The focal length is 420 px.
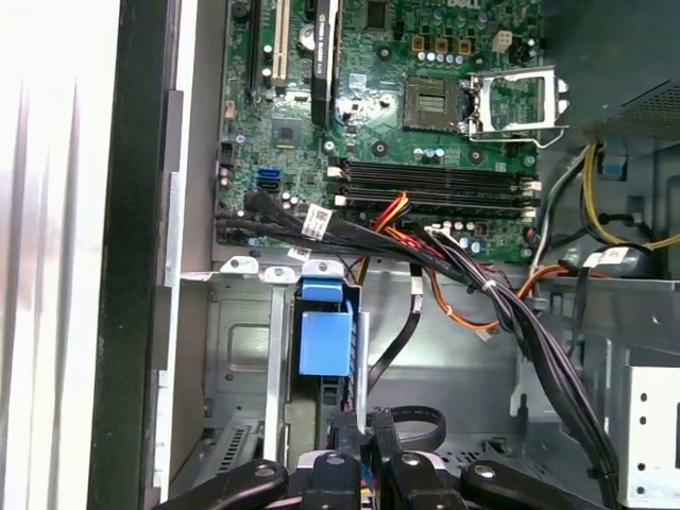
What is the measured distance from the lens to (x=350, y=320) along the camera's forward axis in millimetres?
177

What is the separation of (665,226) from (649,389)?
217 millimetres

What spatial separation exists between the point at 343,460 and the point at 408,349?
23.3 cm

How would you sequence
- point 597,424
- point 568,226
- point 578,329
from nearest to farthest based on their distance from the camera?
point 597,424, point 578,329, point 568,226

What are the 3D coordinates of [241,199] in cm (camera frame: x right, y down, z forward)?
(-7.1, -4.4, 31.1)

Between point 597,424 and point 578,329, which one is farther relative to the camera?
point 578,329

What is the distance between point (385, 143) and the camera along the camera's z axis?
0.32 m

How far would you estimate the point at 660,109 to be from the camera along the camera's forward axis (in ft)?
0.83

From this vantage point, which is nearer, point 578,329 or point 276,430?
point 276,430

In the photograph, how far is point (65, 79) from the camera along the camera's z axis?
1.059ft

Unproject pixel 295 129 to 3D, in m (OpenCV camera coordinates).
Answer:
(-0.031, -0.098, 0.316)

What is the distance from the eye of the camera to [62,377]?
0.32 m

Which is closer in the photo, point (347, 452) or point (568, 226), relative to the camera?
point (347, 452)

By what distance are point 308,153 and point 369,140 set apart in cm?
4.7

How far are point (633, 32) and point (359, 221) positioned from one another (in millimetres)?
202

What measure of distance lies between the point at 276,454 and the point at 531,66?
1.082 ft

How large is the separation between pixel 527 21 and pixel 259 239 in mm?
271

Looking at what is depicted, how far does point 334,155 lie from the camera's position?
1.042ft

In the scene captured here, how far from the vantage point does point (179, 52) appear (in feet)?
0.54

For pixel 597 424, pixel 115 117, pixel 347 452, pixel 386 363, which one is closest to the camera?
pixel 347 452

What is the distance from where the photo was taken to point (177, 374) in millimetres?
241

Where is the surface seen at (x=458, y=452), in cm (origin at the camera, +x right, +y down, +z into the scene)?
(9.3, 14.8, 32.3)

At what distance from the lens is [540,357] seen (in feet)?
0.75
